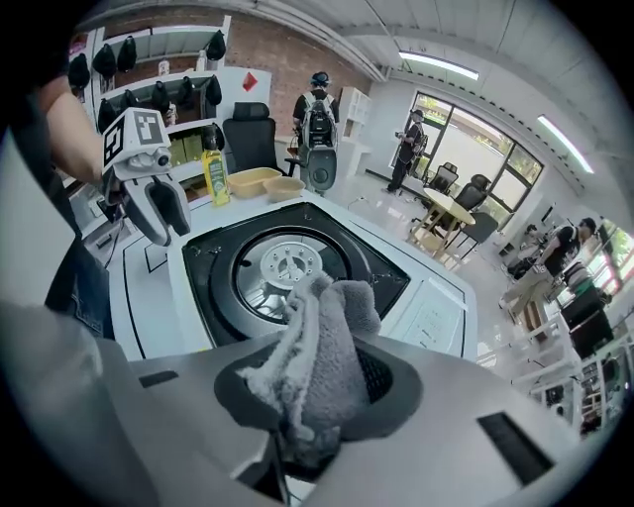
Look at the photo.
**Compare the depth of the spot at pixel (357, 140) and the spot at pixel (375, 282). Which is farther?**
Between the spot at pixel (357, 140) and the spot at pixel (375, 282), the greater distance from the camera belongs to the spot at pixel (357, 140).

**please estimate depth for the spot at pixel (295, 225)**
The range from the camera to the spot at pixel (295, 225) is 0.22 meters.

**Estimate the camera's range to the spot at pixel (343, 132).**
The estimated depth of the spot at pixel (343, 132) from the camera is 2.77 meters.

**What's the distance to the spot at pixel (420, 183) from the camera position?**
Measured from the camera, the spot at pixel (420, 183) is 3.31 meters away.

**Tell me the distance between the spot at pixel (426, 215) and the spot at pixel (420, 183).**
Going straight from the spot at pixel (426, 215) to the spot at pixel (420, 183) covers 2.92 meters.

